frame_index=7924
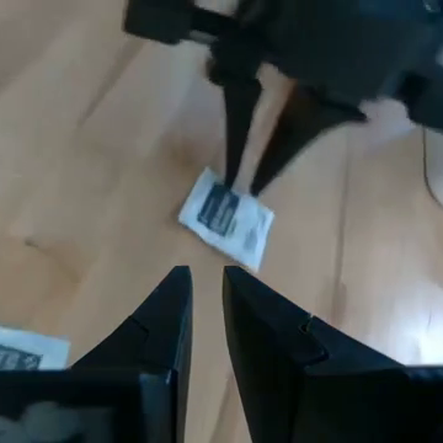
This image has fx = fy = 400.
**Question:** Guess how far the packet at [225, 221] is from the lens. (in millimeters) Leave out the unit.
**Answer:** 245

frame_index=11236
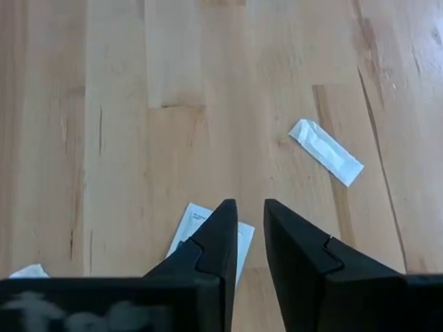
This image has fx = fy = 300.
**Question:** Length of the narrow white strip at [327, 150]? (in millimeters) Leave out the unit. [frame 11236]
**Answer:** 62

